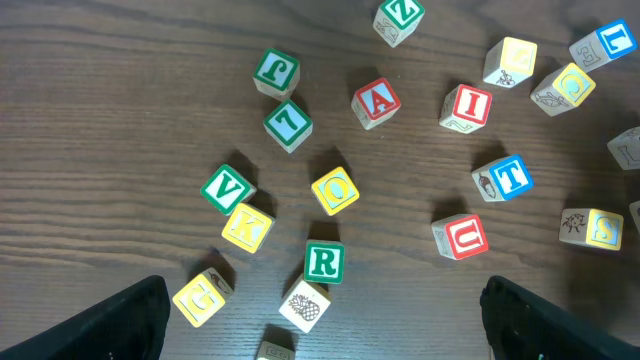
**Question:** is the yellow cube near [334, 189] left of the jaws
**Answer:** No

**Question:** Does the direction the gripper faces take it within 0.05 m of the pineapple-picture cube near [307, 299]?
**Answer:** No

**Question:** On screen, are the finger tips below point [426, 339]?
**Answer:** No

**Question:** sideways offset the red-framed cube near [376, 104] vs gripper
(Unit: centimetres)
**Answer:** Right by 4.5 cm

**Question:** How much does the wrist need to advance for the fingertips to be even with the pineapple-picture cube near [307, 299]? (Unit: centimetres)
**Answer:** 11.3 cm

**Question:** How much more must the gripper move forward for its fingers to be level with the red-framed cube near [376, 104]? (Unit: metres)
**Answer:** 0.198 m

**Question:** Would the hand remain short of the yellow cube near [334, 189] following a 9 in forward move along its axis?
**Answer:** No

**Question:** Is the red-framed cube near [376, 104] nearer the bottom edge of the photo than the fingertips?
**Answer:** No

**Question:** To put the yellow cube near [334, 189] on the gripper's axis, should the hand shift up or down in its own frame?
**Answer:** Down

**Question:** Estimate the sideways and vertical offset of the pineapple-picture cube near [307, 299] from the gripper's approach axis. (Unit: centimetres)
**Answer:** Left by 1.1 cm, then down by 12.0 cm

